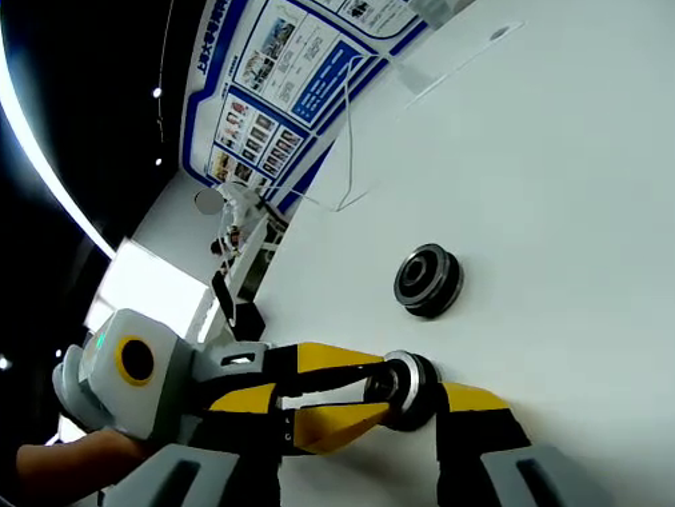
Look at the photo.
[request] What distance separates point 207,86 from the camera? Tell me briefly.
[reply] Point 207,86 is at a depth of 2.50 m.
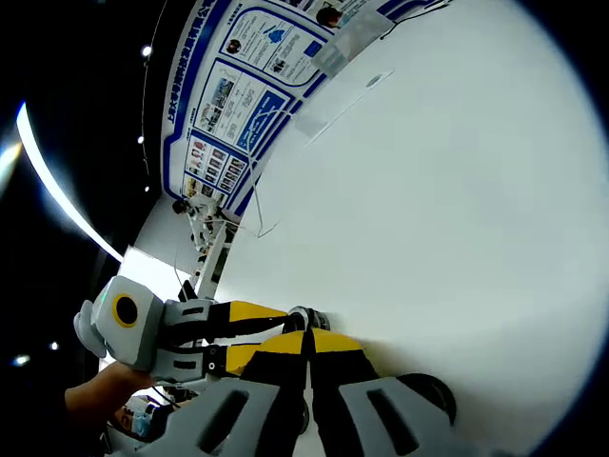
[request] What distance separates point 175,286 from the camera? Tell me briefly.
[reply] Point 175,286 is at a depth of 3.30 m.
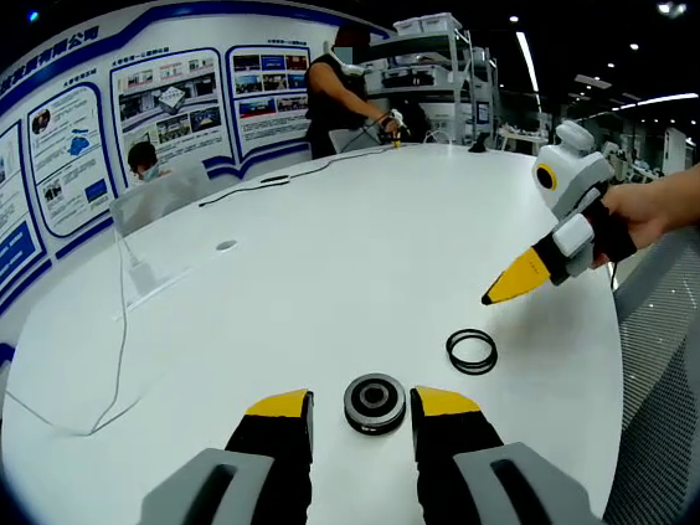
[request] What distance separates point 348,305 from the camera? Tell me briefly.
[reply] Point 348,305 is at a depth of 0.28 m.
